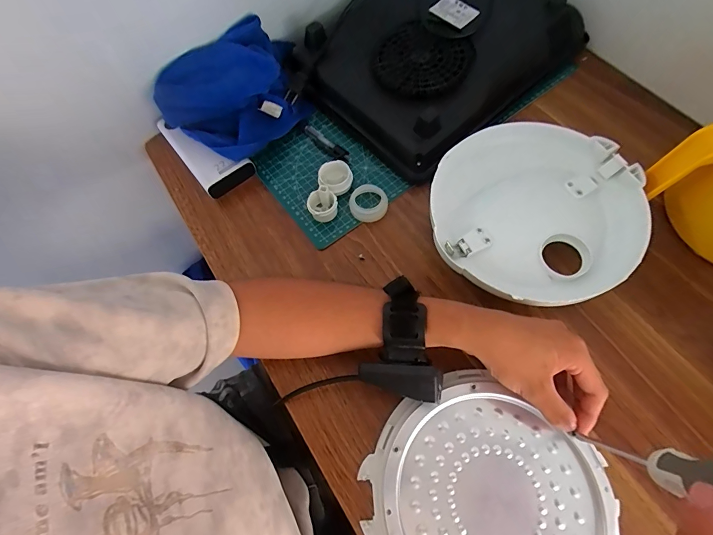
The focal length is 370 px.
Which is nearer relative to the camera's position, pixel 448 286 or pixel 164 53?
pixel 448 286

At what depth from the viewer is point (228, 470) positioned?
12.30 inches

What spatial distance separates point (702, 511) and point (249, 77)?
0.544 meters

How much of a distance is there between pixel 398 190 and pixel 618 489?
361 millimetres

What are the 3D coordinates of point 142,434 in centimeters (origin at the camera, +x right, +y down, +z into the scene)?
(-14.4, 11.3, 24.9)

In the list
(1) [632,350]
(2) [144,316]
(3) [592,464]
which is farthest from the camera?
(1) [632,350]

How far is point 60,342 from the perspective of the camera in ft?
0.716

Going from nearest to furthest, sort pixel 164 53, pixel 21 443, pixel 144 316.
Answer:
pixel 21 443
pixel 144 316
pixel 164 53

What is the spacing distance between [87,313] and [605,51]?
2.253 feet

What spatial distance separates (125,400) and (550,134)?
45.8cm

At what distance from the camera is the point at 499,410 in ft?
1.096

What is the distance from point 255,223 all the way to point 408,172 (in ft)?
0.646

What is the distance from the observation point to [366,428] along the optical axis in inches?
13.71

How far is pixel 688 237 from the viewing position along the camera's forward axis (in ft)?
1.268

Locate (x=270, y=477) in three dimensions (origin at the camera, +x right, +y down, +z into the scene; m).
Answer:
(-0.082, 0.201, 0.353)

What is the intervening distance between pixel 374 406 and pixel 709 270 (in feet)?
1.243

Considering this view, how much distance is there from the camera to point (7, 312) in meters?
0.208

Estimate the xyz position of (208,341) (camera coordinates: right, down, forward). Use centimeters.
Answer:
(-11.9, 5.9, 29.6)

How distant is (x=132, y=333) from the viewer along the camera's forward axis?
250 mm

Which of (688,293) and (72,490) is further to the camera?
(688,293)

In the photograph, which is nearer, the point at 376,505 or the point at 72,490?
the point at 72,490

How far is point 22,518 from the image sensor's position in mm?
171

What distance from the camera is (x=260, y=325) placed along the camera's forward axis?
318mm
